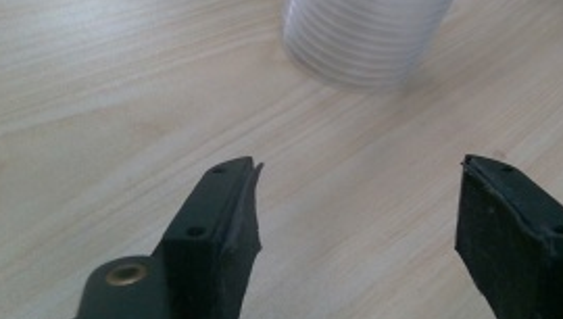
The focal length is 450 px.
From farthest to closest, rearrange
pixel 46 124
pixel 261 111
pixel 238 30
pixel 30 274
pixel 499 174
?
pixel 238 30
pixel 261 111
pixel 46 124
pixel 30 274
pixel 499 174

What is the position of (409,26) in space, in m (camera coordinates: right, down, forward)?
(0.052, -0.054, 0.181)

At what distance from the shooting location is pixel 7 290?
134 mm

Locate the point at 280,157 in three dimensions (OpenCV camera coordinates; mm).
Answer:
(0, -1, 179)

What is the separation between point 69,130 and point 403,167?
0.424 ft

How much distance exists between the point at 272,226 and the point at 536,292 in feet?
0.335

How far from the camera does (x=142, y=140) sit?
0.172 meters

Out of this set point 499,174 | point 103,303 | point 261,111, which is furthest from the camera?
point 261,111

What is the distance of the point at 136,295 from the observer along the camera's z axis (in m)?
0.066

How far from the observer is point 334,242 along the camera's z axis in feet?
0.527

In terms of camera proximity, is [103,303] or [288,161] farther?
[288,161]

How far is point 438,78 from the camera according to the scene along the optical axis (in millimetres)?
226

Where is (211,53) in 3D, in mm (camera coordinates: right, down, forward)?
(-31, -47, 205)

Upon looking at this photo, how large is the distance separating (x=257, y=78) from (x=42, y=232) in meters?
0.103

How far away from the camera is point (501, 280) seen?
0.080 m

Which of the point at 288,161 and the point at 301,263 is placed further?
the point at 288,161

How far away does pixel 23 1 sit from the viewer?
20.2cm

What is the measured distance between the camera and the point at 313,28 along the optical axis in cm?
19.2

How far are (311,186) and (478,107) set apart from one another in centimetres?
10.4

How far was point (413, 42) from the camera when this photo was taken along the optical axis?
0.192 metres

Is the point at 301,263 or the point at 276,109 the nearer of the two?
the point at 301,263

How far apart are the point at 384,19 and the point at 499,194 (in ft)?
0.375

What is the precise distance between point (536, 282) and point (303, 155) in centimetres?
11.9
